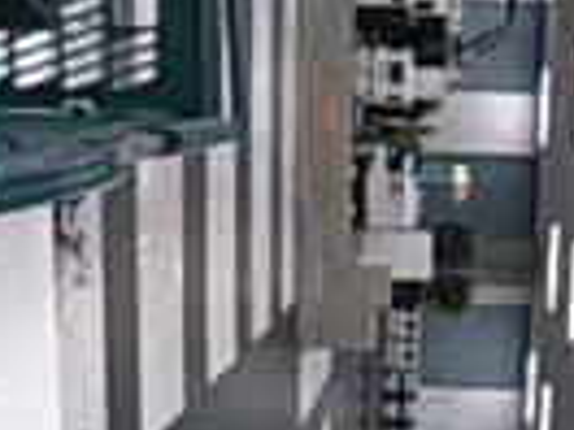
Compute the depth difference, the surface at (432, 80) minus the surface at (28, 353). Give it in m. No need to be exact. 8.7
What's the camera's distance to the surface at (267, 419)? Give it in m. No need to be exact. 5.6
Looking at this photo, what's the depth of the surface at (389, 180)? Give it in m. No need to be exact. 9.3
For this image, determine the depth of the surface at (328, 284). Give it in m. No need to be exact. 7.3
Quick one: the surface at (97, 397) or the surface at (19, 353), which is farther out from the camera? surface at (97, 397)
